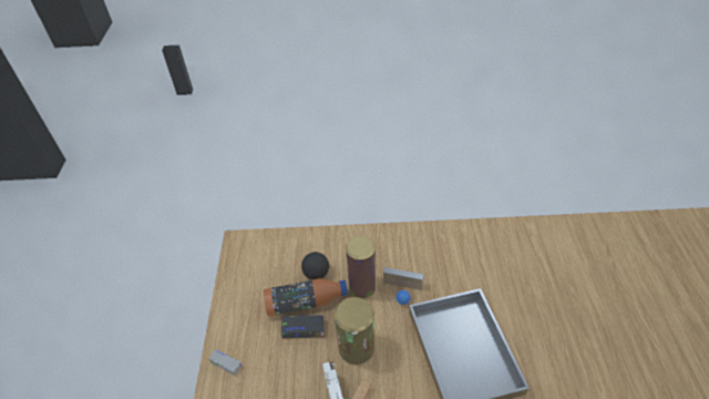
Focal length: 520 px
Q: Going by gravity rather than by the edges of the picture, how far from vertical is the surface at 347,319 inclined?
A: approximately 89 degrees
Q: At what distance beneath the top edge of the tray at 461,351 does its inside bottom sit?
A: approximately 0.02 m
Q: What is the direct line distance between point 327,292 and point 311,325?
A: approximately 0.07 m
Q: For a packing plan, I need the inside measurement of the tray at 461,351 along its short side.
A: approximately 0.13 m
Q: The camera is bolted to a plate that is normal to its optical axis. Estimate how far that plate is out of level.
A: approximately 44 degrees
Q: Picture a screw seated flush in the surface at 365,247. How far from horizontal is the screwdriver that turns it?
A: approximately 89 degrees
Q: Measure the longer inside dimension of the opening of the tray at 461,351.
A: approximately 0.19 m
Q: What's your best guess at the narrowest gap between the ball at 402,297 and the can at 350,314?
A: approximately 0.09 m
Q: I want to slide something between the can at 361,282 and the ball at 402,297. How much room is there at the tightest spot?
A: approximately 0.04 m
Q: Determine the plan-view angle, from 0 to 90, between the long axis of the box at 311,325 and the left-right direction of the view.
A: approximately 1 degree
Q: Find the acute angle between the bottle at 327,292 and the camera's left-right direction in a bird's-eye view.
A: approximately 11 degrees
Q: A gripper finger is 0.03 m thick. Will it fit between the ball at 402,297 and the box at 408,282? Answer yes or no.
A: no
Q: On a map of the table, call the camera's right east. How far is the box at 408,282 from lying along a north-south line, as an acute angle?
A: approximately 73 degrees
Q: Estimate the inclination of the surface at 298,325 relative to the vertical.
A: approximately 90 degrees
